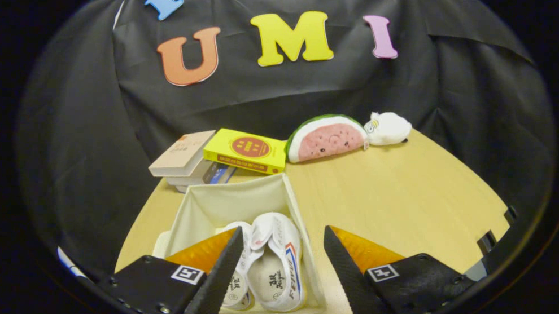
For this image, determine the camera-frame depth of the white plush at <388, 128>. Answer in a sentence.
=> The white plush at <388, 128> appears at a camera distance of 22.3 in.
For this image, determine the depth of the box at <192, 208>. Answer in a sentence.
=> The box at <192, 208> appears at a camera distance of 12.5 in.
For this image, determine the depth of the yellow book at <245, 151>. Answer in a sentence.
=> The yellow book at <245, 151> appears at a camera distance of 22.8 in.
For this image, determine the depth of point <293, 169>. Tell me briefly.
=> Point <293, 169> appears at a camera distance of 23.7 in.
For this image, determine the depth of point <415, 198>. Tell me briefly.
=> Point <415, 198> appears at a camera distance of 14.2 in.
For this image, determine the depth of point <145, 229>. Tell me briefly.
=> Point <145, 229> appears at a camera distance of 15.5 in.
